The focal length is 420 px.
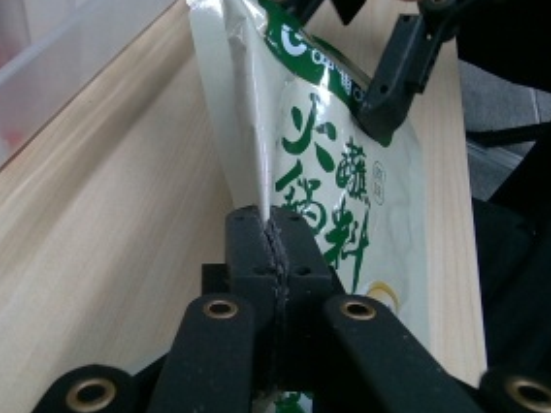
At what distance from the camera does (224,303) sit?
2.80 inches

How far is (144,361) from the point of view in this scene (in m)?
0.135

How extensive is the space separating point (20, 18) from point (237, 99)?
0.161 metres

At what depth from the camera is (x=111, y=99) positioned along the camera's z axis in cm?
19.6

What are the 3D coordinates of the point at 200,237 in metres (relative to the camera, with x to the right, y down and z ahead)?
(-0.031, 0.013, 0.172)

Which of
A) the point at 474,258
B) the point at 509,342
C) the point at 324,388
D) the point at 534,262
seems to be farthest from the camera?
the point at 534,262

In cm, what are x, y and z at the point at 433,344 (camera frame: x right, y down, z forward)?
(6.5, 5.8, 18.3)

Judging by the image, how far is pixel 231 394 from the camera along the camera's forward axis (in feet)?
0.172

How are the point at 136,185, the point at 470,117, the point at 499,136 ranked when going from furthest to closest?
the point at 470,117 > the point at 499,136 > the point at 136,185

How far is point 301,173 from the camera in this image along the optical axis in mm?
126

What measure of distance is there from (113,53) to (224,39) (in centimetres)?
11.6

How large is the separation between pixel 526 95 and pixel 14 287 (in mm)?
1927

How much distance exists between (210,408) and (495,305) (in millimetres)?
297

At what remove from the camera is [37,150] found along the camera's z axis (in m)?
0.166

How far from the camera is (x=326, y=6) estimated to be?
12.35 inches

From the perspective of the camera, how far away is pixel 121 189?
0.170m

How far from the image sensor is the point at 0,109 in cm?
12.9

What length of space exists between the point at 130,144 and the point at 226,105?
8.7cm

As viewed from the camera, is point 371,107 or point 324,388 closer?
point 324,388

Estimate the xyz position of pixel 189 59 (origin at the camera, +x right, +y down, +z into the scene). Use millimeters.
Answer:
(-49, -83, 232)

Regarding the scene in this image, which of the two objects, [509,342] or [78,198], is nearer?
[78,198]

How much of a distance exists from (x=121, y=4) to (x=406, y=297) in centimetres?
17.7

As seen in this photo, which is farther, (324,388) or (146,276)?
(146,276)
